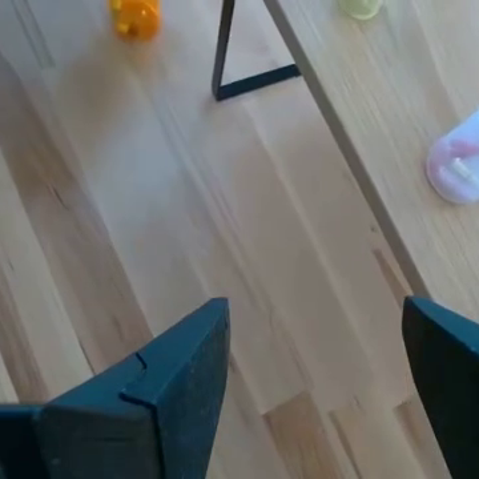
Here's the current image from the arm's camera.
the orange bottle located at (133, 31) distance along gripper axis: 11 inches
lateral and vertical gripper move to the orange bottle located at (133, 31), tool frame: Left by 5 inches, up by 4 inches
